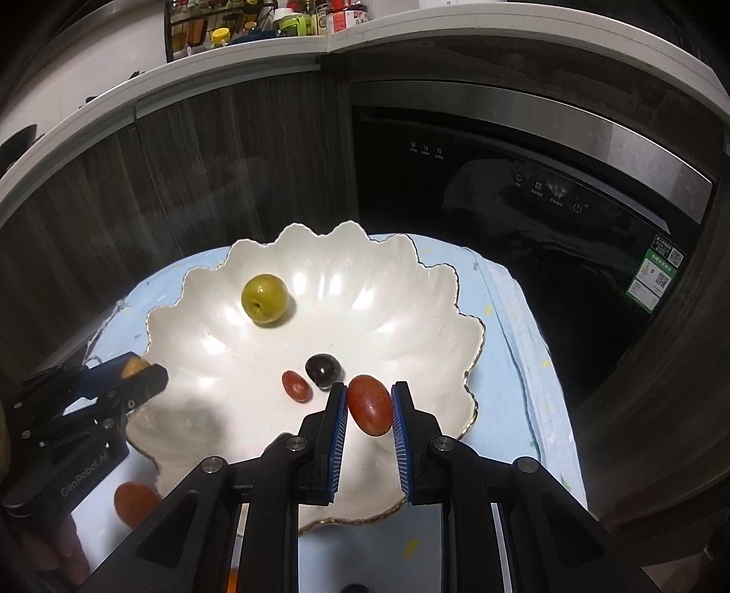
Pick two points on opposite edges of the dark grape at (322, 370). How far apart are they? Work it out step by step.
True size: about 2.6 cm
Edge pixels: (310, 378), (338, 361)
Size in pixels = sqrt((338 - 310)^2 + (378 - 361)^2) = 33 px
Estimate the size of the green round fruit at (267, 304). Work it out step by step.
True size: about 5.1 cm
Edge pixels: (255, 276), (276, 324)
Size in pixels = sqrt((276 - 255)^2 + (324 - 276)^2) = 52 px
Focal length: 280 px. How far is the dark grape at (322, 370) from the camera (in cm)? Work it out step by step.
Distance from the camera = focal length * true size / size in pixels = 280 * 2.6 / 33 = 22.1 cm
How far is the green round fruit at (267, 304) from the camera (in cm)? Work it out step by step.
Distance from the camera = focal length * true size / size in pixels = 280 * 5.1 / 52 = 27.5 cm
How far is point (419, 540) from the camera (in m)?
0.14
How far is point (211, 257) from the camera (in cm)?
39.1
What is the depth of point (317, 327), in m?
0.27
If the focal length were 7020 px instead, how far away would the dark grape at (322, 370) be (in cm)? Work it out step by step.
Distance from the camera = focal length * true size / size in pixels = 7020 * 2.6 / 33 = 553.1 cm
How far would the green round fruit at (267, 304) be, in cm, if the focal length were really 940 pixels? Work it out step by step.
Distance from the camera = focal length * true size / size in pixels = 940 * 5.1 / 52 = 92.2 cm
